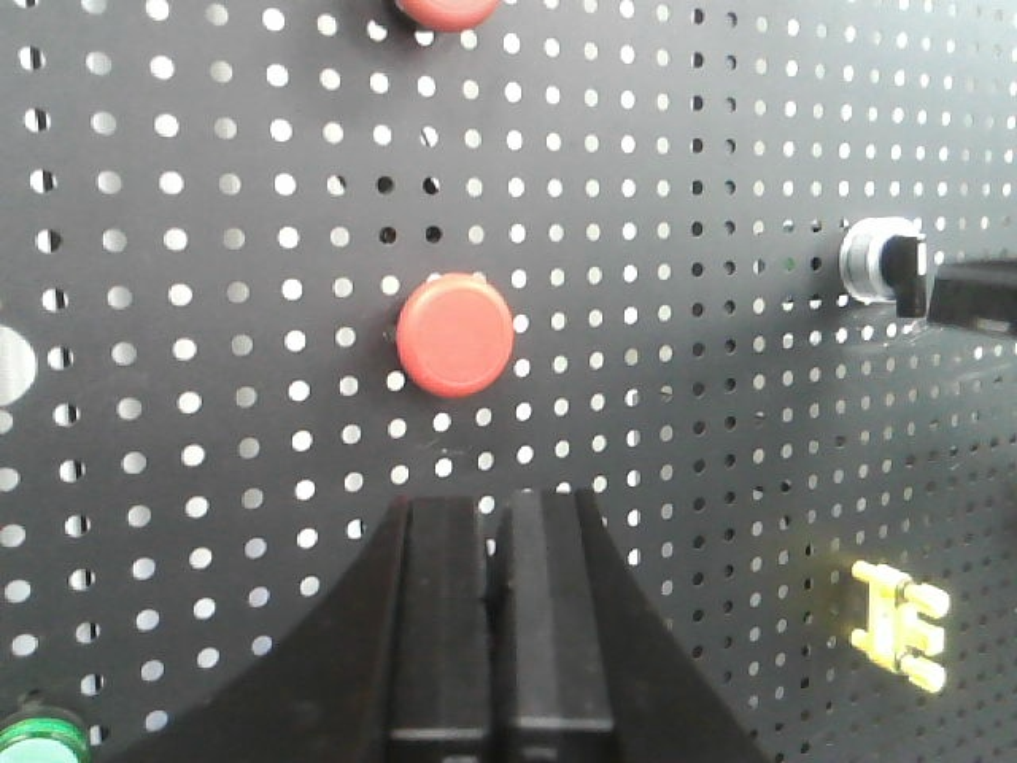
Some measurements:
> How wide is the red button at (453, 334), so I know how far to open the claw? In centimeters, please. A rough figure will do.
4 centimetres
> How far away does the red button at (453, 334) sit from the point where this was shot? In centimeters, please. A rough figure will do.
25 centimetres
